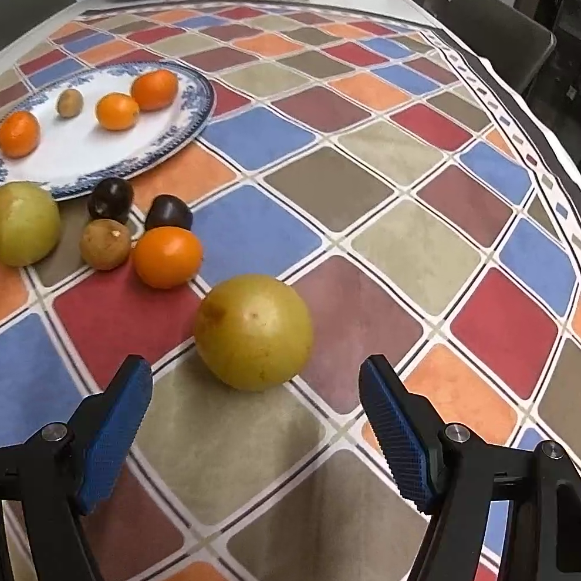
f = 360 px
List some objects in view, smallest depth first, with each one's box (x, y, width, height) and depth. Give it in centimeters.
orange tangerine: [132, 226, 71, 63]; 16.8 cm
orange tangerine: [96, 92, 44, 39]; 24.8 cm
orange tangerine: [131, 69, 47, 43]; 26.3 cm

